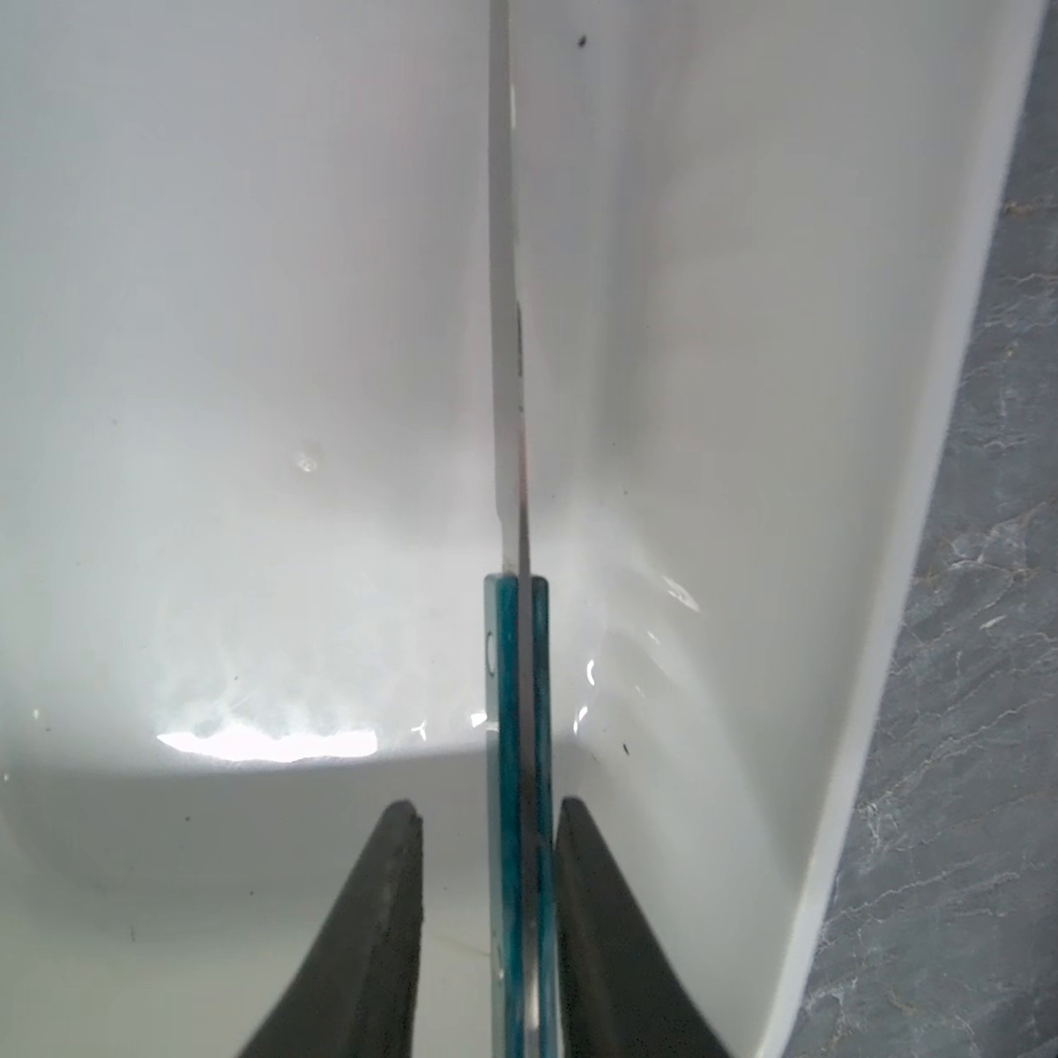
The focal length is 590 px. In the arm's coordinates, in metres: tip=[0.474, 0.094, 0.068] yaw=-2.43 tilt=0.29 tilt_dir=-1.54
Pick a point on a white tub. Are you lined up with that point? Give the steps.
White tub: pixel (77, 523)
Where the gripper would land: (481, 845)
Offset right in the image ≈ -0.072 m
Offset up in the image ≈ 0.041 m
Image right, in the arm's axes = (cos(yaw), sin(yaw)) = (cos(-2.43), sin(-2.43)) = (-0.757, -0.653)
Image up, in the arm's axes = (-sin(yaw), cos(yaw)) = (0.653, -0.757)
Move = offset right × image right + offset up × image up = -0.072 × (-0.757, -0.653) + 0.041 × (0.653, -0.757) = (0.081, 0.016) m
Target = tip + move = (0.474, 0.094) + (0.081, 0.016) = (0.555, 0.110) m
Distance to move = √(0.081² + 0.016²) = 0.083 m
Lined up (within 0.02 m)? 0.083 ≥ 0.02, so no
